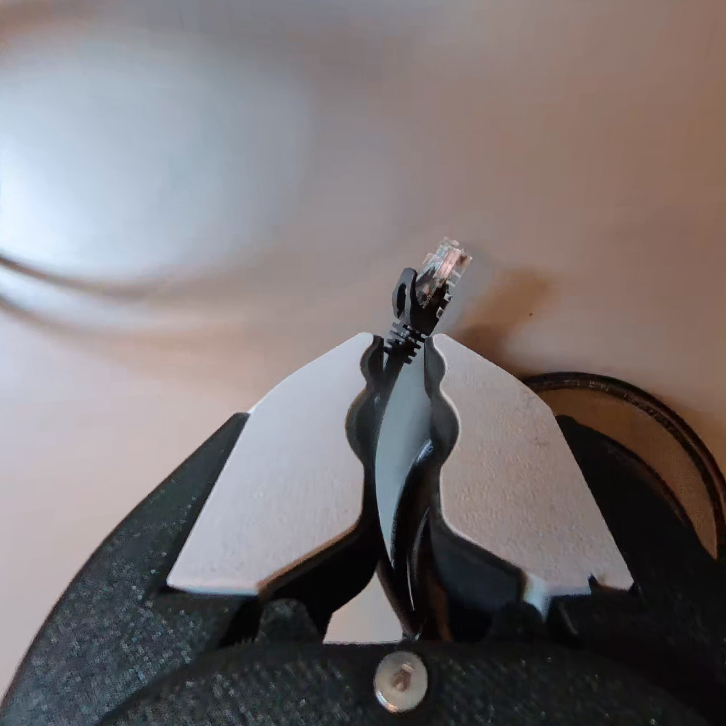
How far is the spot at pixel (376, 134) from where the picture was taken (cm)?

15.9 cm

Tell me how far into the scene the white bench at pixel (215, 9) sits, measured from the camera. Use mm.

163 mm

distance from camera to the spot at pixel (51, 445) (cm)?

17.0 cm

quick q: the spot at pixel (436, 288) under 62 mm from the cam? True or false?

false

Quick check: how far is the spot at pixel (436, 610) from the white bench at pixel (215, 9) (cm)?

22.0 cm

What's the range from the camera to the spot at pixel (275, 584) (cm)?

6.4 cm

